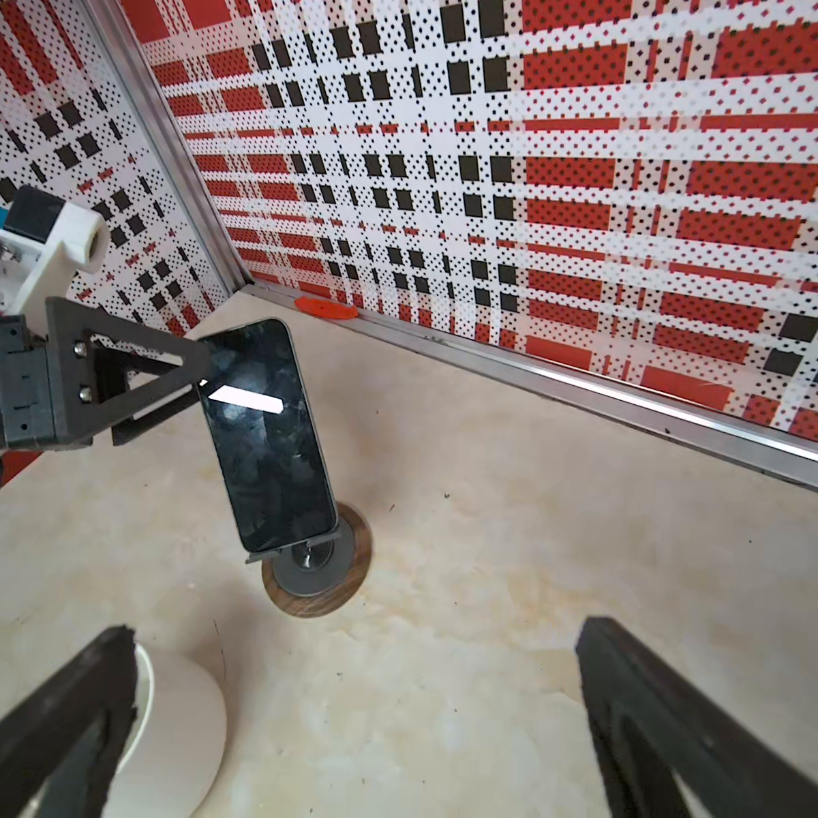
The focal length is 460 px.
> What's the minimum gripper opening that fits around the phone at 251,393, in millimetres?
About 70 mm, judging by the image.
